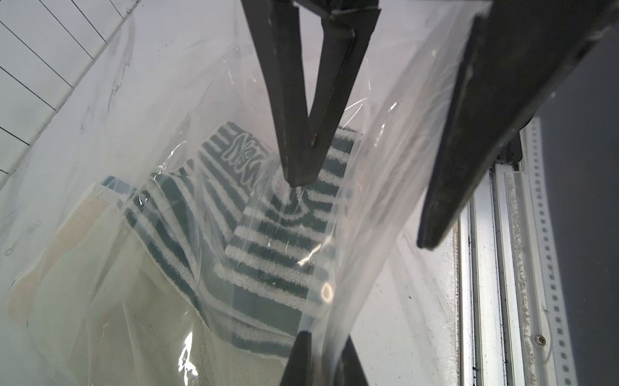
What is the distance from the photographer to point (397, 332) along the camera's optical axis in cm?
30.9

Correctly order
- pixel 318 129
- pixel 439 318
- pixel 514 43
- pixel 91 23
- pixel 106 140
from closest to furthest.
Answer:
pixel 514 43 < pixel 318 129 < pixel 439 318 < pixel 106 140 < pixel 91 23

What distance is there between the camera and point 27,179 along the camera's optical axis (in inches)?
17.27

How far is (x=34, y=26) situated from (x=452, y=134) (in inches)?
28.18

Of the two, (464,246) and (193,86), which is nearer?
(464,246)

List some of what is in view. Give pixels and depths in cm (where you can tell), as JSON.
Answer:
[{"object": "vacuum bag", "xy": [117, 150], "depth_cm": 44.6}, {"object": "teal-and-white striped folded towel", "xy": [272, 244]}, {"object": "pale green towel", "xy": [109, 321]}]

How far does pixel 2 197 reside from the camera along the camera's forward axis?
0.429 m

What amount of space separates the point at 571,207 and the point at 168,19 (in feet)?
2.507

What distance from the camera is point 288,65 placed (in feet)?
0.291

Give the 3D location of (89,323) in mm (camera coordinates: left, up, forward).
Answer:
(267, -148, 341)

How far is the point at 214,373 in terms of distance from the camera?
0.309 m

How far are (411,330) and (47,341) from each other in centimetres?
42.6

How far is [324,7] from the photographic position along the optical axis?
0.094m

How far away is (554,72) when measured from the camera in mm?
50

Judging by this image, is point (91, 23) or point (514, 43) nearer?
point (514, 43)

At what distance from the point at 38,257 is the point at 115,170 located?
14.3 centimetres

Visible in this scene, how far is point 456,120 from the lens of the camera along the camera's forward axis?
0.212 feet

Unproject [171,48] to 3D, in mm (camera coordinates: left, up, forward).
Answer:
(274, 271, 543)
